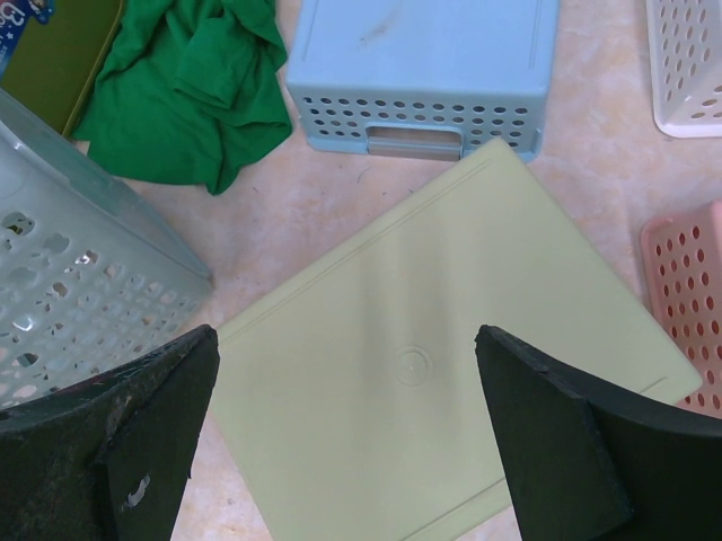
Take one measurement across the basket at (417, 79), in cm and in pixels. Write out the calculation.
Actual size ≈ 18.7 cm
Edges: (287, 76), (549, 80)
Size in the image = sqrt((549 - 287)^2 + (80 - 76)^2) = 262 px
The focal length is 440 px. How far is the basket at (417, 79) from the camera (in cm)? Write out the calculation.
Depth = focal length * actual size / size in the image = 440 * 18.7 / 262 = 31.4 cm
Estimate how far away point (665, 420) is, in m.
0.070
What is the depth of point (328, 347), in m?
0.289
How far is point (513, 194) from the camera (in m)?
0.281
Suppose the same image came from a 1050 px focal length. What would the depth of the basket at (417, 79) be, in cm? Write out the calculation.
Depth = focal length * actual size / size in the image = 1050 * 18.7 / 262 = 74.9 cm
